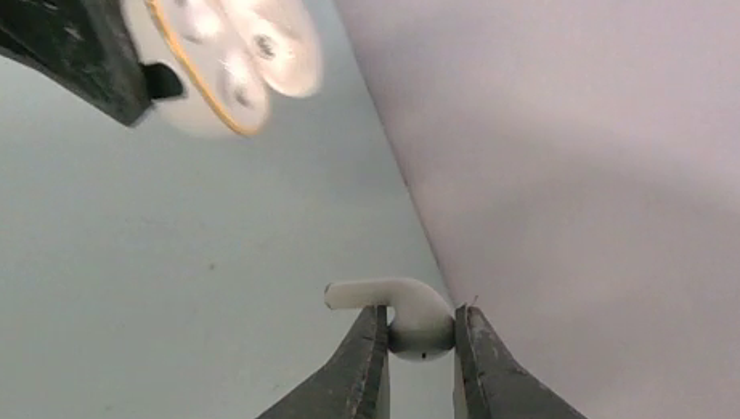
Would the point at (92, 336) be farther from the viewpoint than the point at (657, 257)?
No.

What's the range from the camera to the point at (681, 246), in m? Reply in plain English.
The distance between the lens and the point at (681, 246) is 0.556 m.

What distance separates the point at (344, 32) from the camera, in m? Reply in plain English.
The estimated depth of the point at (344, 32) from the camera is 0.725 m.

What's the camera's distance to the point at (607, 195), in m? Reply in plain English.
Seen from the camera, the point at (607, 195) lies at a depth of 0.589 m.

how far away is the point at (642, 389) from the camera in this shot
I need it in m. Reply in plain English.
The camera's distance to the point at (642, 389) comes out to 0.604 m.

Please report the distance between the lens and the point at (692, 225). I need it in m. Reply in plain English.
Seen from the camera, the point at (692, 225) lies at a depth of 0.546 m.

